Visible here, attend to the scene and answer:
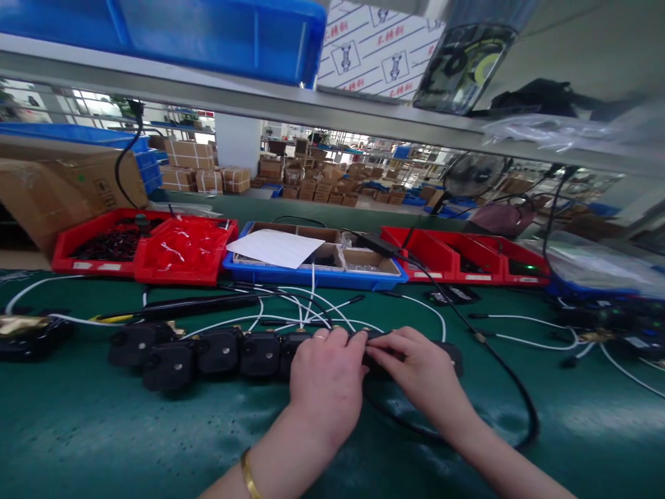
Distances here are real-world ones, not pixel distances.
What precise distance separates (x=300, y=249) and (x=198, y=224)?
263 millimetres

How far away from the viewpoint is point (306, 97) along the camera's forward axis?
0.988 ft

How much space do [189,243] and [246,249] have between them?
126 millimetres

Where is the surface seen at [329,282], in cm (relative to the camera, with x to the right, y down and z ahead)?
(-1.1, 10.2, 51.3)

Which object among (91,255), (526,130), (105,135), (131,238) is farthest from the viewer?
(105,135)

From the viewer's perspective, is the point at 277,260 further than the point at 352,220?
No

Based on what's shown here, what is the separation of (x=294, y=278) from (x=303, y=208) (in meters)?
0.699

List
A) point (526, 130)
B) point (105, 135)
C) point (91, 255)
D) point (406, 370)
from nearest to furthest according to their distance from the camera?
point (406, 370) < point (526, 130) < point (91, 255) < point (105, 135)

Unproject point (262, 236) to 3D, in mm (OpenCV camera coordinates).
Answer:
(-195, -49, 582)

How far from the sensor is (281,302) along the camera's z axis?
462mm

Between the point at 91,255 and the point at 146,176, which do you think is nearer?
the point at 91,255

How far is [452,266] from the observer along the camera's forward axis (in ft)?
2.136

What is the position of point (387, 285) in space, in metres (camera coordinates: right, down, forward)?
(0.134, 0.118, 0.564)

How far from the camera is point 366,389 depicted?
0.349 meters

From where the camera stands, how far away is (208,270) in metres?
0.432

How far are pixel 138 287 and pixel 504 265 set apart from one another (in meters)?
0.962

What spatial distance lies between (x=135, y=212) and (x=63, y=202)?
0.490 feet

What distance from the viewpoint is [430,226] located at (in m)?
1.629

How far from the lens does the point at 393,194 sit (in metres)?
3.953

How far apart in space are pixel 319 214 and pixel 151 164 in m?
0.785

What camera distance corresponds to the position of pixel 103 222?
466 mm

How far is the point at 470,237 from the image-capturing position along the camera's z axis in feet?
2.683

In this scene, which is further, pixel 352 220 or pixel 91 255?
pixel 352 220
